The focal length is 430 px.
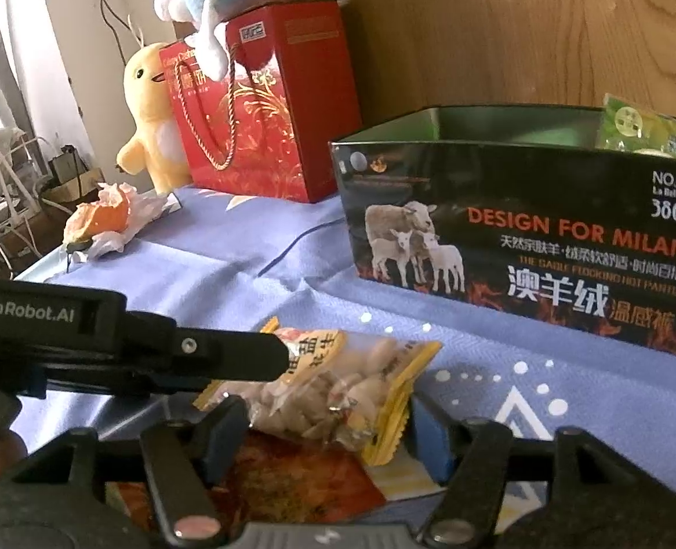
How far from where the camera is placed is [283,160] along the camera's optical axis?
1.312ft

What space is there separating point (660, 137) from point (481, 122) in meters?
0.13

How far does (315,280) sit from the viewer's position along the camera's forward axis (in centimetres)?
25.8

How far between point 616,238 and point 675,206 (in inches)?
1.15

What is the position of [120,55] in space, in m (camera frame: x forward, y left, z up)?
(0.635, 0.383, 0.399)

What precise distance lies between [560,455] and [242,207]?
38.1cm

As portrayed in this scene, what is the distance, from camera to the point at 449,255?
0.676ft

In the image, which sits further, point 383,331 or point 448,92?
point 448,92

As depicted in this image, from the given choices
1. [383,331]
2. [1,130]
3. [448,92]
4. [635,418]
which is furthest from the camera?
[1,130]

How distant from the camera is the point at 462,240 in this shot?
0.20m

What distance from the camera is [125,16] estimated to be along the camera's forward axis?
23.75 inches

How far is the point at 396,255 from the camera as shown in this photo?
9.02 inches

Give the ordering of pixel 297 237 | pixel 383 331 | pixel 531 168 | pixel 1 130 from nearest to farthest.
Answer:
1. pixel 531 168
2. pixel 383 331
3. pixel 297 237
4. pixel 1 130

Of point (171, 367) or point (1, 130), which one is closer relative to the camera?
point (171, 367)

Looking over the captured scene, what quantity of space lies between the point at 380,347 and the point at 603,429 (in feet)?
0.29

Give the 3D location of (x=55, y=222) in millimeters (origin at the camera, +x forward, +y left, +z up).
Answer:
(649, 500, 100)

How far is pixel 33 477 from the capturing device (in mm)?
61

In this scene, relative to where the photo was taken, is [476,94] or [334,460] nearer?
[334,460]

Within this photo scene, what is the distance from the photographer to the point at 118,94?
2.150ft

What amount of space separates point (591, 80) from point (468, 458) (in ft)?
1.18

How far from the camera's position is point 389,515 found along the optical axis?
12.3 centimetres

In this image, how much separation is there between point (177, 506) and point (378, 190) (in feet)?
0.60

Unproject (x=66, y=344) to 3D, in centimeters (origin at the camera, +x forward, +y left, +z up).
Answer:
(9.7, 7.2, -1.7)
